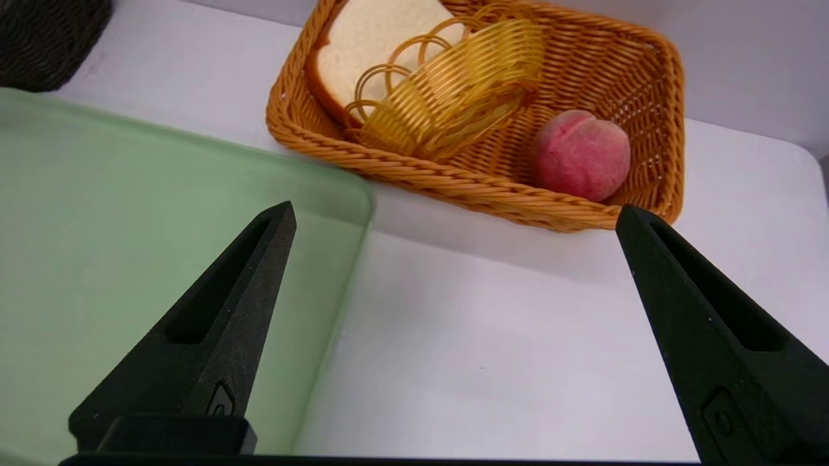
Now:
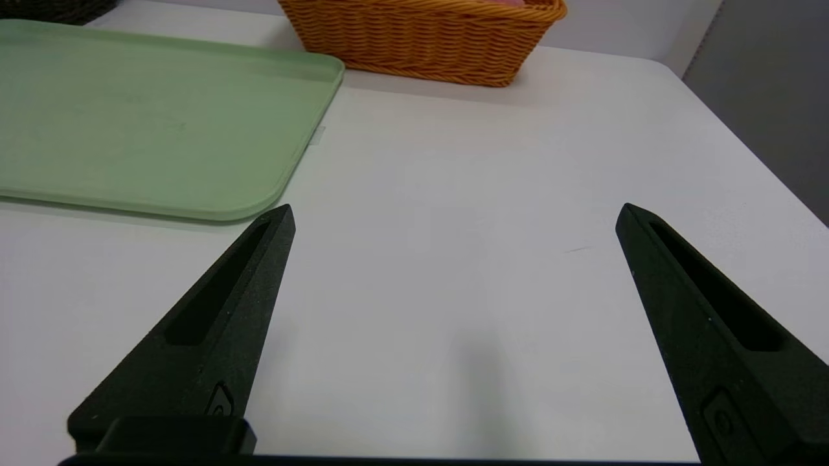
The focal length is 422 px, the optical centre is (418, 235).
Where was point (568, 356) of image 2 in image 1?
out of view
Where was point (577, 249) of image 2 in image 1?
out of view
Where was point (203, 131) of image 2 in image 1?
hidden
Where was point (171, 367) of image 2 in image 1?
on the gripper
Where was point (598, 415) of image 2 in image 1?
out of view
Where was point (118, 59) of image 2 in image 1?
[121, 176]
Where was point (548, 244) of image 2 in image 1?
out of view
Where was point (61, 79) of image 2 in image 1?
[66, 229]
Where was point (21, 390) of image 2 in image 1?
out of view
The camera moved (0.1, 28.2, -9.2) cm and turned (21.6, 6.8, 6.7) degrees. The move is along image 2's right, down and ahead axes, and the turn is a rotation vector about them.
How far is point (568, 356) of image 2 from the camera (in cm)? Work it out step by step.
In image 1: out of view, so can't triangulate
Depth by eye ≈ 20.6 cm
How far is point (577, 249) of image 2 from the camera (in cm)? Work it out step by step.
In image 1: out of view, so can't triangulate
Depth by eye ≈ 26.5 cm
